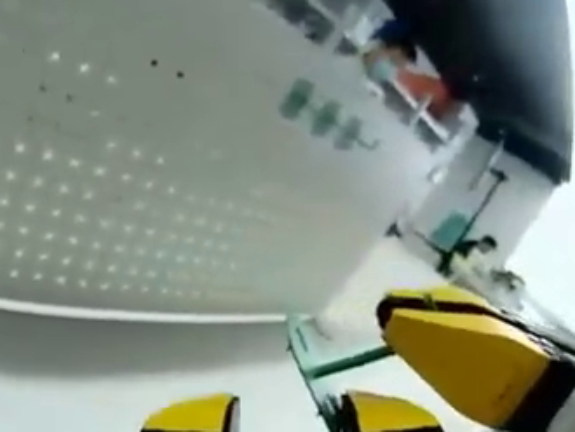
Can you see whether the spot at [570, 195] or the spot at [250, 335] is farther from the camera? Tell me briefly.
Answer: The spot at [570, 195], it's more distant.
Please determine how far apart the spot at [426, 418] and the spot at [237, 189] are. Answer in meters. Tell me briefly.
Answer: Around 0.337 m, point to point.
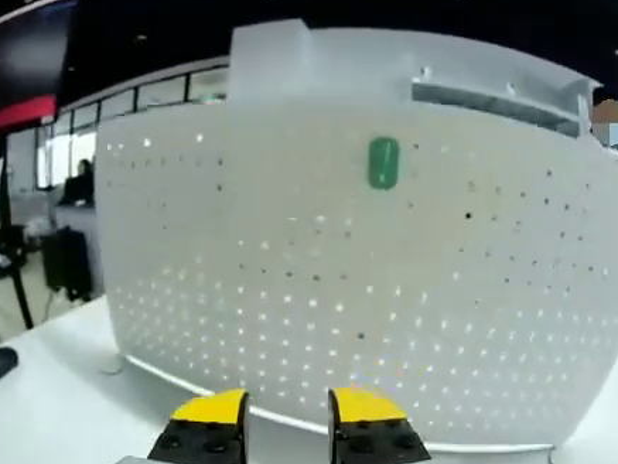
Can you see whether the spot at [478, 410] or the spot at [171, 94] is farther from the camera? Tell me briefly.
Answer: The spot at [171, 94], it's more distant.
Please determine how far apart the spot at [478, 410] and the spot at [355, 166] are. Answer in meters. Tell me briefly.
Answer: Around 0.297 m, point to point.
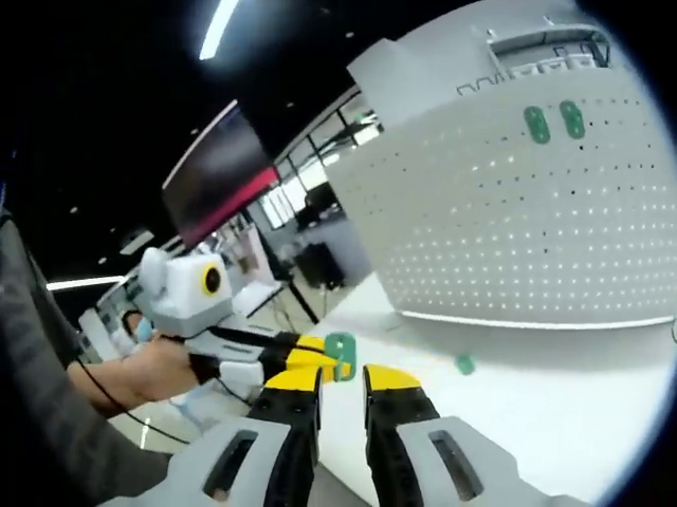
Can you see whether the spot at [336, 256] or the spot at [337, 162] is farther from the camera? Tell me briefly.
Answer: The spot at [336, 256], it's more distant.
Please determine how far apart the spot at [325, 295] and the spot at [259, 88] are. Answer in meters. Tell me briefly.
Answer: Around 2.814 m, point to point.
